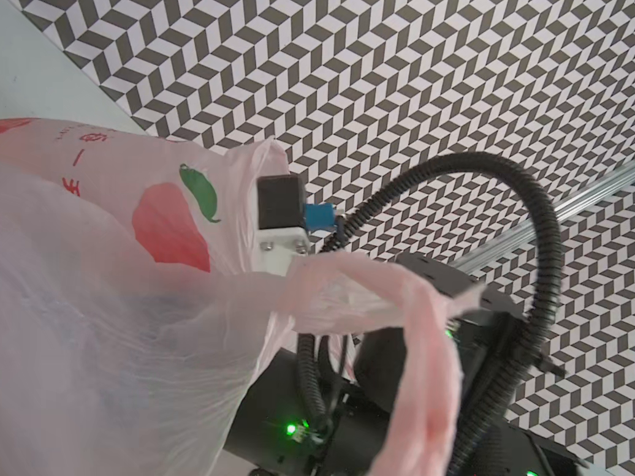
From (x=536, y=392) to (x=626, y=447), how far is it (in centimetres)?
15.7

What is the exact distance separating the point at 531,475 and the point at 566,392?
0.703 metres

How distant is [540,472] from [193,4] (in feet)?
1.816

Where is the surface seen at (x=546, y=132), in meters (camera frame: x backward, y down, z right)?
(-0.763, -0.182, 0.427)

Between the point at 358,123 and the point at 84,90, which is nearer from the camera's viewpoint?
the point at 84,90

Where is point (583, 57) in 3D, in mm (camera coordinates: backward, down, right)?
(-668, -275, 433)

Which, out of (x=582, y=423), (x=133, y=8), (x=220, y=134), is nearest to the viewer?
(x=133, y=8)

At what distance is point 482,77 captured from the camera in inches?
25.80

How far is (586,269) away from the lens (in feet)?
2.824

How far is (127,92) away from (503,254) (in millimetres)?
854

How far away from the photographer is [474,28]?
598mm

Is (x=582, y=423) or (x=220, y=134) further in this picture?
(x=582, y=423)

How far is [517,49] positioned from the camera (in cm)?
63.4

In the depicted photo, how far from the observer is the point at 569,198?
2.972 feet

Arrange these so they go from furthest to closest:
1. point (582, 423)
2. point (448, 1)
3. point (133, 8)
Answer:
point (582, 423) → point (448, 1) → point (133, 8)

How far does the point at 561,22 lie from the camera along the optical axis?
2.033 feet

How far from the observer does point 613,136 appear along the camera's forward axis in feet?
2.650

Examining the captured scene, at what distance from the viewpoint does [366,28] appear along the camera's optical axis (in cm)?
56.9

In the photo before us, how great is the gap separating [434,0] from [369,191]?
31.1 cm

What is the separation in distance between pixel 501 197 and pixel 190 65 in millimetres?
657

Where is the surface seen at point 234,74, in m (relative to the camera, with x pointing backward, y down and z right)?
(-0.577, -0.210, -0.113)

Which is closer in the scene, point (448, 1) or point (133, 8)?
point (133, 8)

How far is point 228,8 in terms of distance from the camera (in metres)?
0.522
